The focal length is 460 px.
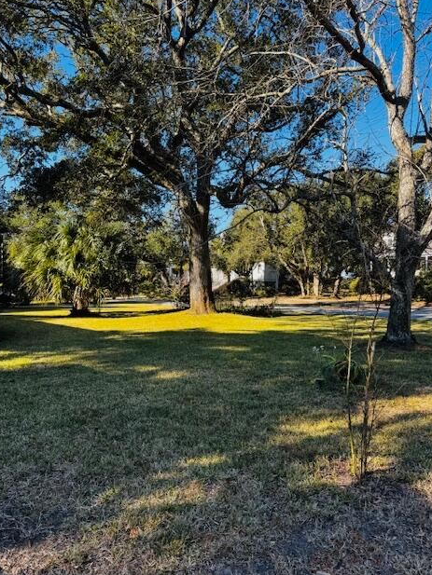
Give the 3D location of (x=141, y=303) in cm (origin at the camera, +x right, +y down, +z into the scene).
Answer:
(-389, 83, 2415)

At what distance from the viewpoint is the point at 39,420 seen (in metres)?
3.75

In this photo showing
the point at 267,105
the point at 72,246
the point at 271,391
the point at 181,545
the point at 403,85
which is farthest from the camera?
the point at 72,246

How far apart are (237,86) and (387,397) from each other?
6102mm

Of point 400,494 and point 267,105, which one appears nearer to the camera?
point 400,494

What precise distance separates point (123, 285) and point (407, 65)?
1102 centimetres

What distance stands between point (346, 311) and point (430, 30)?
11.8 m

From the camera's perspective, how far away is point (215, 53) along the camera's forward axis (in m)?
10.2

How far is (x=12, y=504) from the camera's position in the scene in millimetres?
2393

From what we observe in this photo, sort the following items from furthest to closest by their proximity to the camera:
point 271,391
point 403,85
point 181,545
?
point 403,85 → point 271,391 → point 181,545

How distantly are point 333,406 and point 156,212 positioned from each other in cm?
1127

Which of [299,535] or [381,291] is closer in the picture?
[299,535]

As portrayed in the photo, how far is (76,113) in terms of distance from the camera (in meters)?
9.67

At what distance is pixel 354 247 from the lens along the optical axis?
14.2 feet

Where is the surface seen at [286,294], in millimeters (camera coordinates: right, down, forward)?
(5042, 530, 32965)

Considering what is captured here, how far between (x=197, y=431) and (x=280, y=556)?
1.55 meters

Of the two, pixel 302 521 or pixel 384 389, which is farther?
pixel 384 389

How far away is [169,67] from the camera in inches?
272

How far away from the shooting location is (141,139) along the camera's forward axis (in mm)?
10671

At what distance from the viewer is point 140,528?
2144 mm

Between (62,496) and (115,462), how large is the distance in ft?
1.48

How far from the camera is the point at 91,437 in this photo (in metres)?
3.37

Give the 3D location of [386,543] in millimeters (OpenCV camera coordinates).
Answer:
(759, 1140, 2063)
